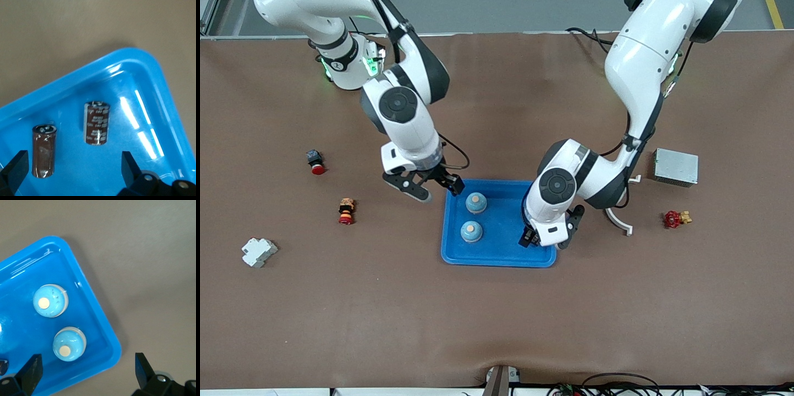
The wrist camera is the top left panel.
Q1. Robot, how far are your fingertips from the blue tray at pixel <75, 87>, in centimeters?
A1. approximately 8 cm

